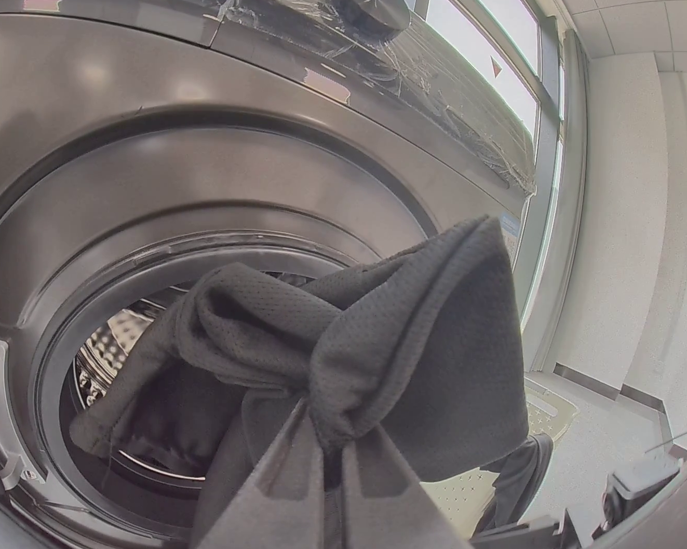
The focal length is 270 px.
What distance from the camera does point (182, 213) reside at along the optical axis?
130 millimetres

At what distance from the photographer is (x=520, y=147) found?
0.907ft

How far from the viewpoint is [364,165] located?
17.5 cm

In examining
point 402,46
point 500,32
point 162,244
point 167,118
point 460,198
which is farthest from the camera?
point 500,32

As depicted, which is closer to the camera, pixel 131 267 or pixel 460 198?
pixel 131 267

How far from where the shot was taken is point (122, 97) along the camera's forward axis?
0.091 meters

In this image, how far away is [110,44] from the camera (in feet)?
0.250

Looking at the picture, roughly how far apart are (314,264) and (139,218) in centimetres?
11.0

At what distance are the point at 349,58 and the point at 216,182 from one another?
4.47 inches

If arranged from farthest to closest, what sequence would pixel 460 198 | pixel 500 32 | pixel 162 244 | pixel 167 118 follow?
1. pixel 500 32
2. pixel 460 198
3. pixel 162 244
4. pixel 167 118

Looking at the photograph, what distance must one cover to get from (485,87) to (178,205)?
0.306 m

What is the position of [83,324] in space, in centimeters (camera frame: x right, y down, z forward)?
(-14.4, 3.1, 11.1)

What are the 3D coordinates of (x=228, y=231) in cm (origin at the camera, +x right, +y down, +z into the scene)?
(-6.6, -2.4, 14.5)

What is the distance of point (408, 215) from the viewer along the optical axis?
0.209m

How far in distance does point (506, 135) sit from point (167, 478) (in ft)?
1.756

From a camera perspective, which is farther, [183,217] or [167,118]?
[183,217]

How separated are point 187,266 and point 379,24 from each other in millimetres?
194

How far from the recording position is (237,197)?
0.470 feet

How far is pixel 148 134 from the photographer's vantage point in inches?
4.17

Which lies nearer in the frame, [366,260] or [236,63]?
[236,63]

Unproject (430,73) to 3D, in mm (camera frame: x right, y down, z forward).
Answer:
(72, -157, 176)

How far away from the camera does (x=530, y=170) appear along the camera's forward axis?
0.296 metres

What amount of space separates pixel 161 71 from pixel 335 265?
157mm
